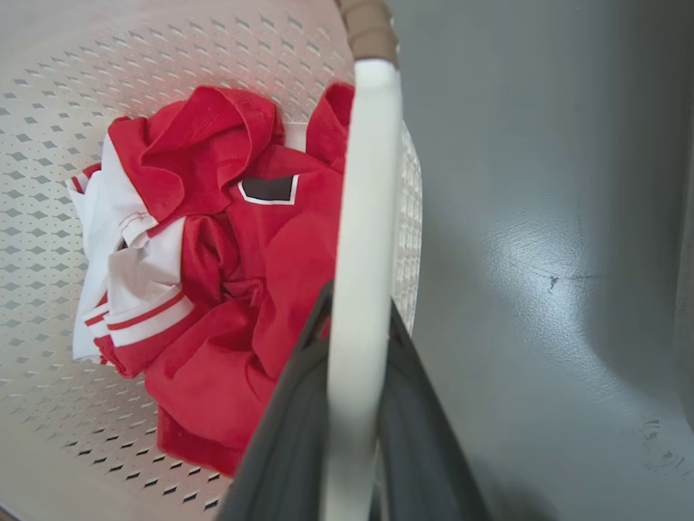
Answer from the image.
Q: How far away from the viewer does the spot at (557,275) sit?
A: Roughly 197 mm from the viewpoint.
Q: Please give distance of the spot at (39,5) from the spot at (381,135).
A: I get 194 mm.
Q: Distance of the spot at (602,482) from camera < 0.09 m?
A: no
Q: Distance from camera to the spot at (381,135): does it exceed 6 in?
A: no
